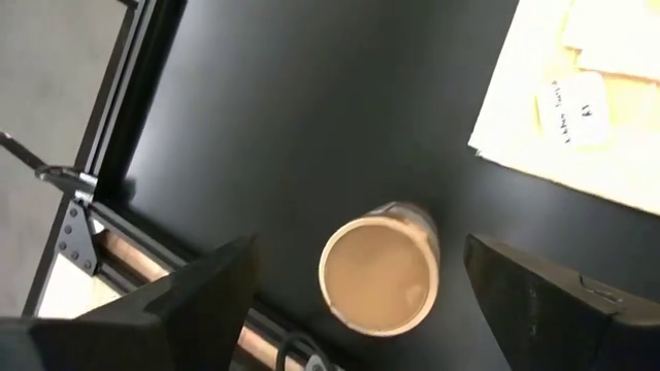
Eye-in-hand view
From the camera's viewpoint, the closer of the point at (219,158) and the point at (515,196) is the point at (515,196).
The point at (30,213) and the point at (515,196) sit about 84.8 inches from each other.
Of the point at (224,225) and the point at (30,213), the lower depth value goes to the point at (224,225).
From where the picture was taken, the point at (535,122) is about 9.0 inches away.
